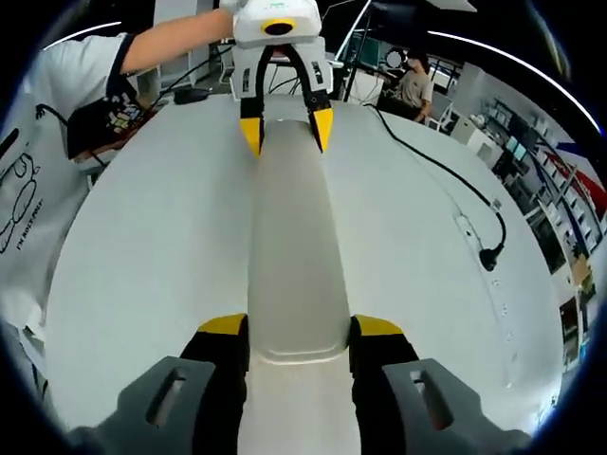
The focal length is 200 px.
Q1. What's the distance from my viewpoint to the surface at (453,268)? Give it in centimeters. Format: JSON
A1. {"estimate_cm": 18.9}

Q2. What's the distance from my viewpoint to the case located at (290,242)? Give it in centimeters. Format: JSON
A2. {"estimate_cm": 12.0}

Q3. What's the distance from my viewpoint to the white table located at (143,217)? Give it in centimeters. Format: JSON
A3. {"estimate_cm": 16.8}

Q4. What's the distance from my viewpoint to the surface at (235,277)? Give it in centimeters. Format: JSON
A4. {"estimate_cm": 15.1}

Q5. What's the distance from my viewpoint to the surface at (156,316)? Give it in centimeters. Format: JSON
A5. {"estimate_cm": 11.6}

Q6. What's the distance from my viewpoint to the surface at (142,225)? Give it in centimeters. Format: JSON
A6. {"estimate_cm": 16.2}

